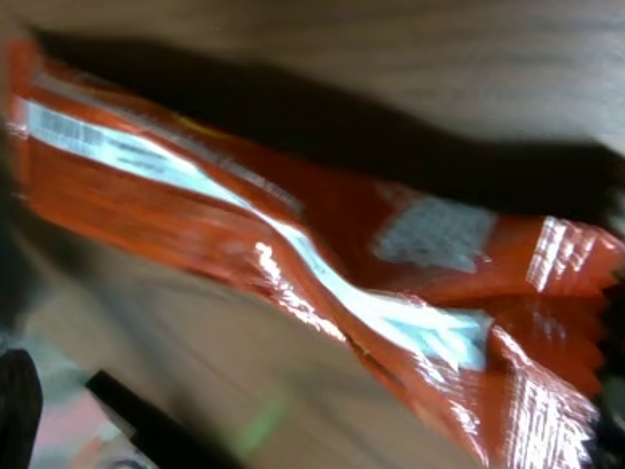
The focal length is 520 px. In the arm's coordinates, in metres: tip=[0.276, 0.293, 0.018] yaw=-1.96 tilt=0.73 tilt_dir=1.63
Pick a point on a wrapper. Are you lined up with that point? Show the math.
Wrapper: at (452, 288)
Where the gripper would land if lowered vertically: (340, 321)
Gap right in the picture ≈ 0.017 m
Gap up in the picture ≈ 0.019 m
Picture right, in the arm's axes = (cos(yaw), sin(yaw)) = (cos(-1.96), sin(-1.96)) = (-0.379, -0.925)
Picture up, in the arm's axes = (-sin(yaw), cos(yaw)) = (0.925, -0.379)
Move = gap right × picture right + gap up × picture up = 0.017 × (-0.379, -0.925) + 0.019 × (0.925, -0.379) = (0.011, -0.023) m
New position = tip + move = (0.276, 0.293) + (0.011, -0.023) = (0.287, 0.270) m
Distance to move = √(0.011² + (-0.023)²) = 0.025 m
Lined up (within 0.02 m)? 0.025 ≥ 0.02, so no
